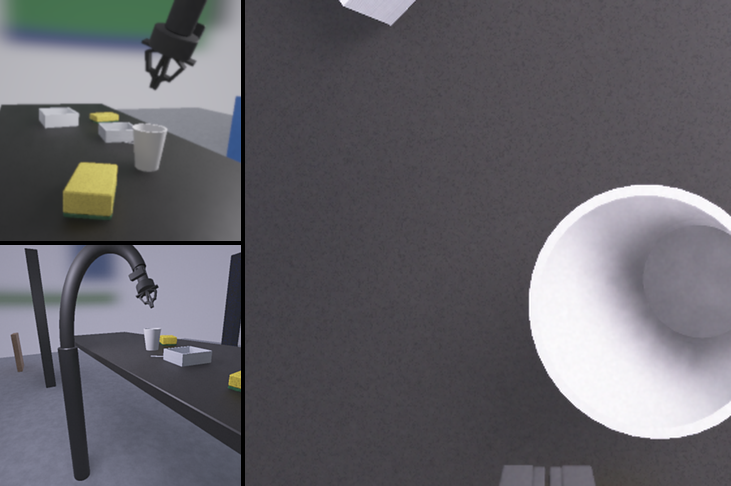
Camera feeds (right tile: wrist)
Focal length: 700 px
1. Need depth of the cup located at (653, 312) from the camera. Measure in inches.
11.3 in.
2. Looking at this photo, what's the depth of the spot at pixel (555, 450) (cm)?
Maybe 31.6 cm.
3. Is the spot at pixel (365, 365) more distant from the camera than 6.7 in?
yes
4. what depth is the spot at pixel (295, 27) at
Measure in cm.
Depth: 37.2 cm.
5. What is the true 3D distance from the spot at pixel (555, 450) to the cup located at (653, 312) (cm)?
Looks like 8.0 cm.
